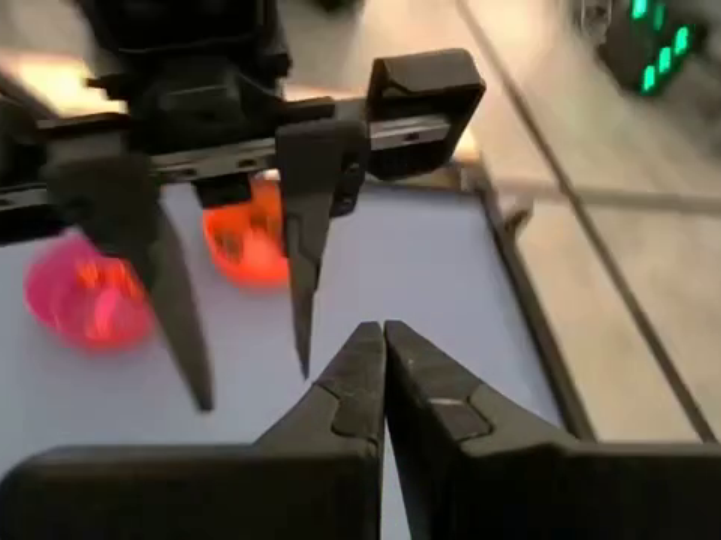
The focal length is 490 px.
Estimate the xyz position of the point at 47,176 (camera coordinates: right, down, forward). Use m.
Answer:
(-0.090, -0.027, 0.133)

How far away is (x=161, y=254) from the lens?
144mm

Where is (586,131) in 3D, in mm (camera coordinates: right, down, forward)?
(1193, -737, 2653)

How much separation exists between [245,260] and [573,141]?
2.45 meters

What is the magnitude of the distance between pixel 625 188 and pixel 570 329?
1.04 m

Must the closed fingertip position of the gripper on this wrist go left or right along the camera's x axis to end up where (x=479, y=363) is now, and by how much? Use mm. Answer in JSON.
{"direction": "right", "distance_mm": 125}

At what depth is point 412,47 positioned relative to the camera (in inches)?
106.25

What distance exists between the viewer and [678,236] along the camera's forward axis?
90.68 inches

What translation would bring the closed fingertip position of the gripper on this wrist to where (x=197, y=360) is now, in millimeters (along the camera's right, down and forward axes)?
(-52, 9, 34)

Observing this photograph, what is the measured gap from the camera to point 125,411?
15.76 inches

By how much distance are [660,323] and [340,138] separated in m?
2.12

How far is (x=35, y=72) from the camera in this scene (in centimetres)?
59.4

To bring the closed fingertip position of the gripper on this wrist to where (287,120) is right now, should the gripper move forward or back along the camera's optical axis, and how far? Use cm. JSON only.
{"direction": "forward", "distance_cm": 5.4}

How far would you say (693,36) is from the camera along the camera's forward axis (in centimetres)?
288.7

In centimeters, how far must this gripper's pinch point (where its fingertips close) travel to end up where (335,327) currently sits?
40.6

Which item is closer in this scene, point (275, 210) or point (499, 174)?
point (275, 210)

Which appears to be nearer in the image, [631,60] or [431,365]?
[431,365]

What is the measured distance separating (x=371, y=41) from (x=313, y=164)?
8.996 feet

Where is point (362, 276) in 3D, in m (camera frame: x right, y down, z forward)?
(0.001, 0.008, 0.562)

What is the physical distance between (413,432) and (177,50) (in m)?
0.14

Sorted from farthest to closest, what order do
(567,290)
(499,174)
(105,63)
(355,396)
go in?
(499,174), (567,290), (105,63), (355,396)

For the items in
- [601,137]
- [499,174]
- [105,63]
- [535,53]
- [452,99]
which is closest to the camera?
[105,63]

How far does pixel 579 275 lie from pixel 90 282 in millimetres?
1863

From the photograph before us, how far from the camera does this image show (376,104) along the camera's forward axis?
0.559ft

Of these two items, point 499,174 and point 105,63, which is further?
point 499,174

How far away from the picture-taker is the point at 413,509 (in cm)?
8.0

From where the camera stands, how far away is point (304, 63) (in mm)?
2319
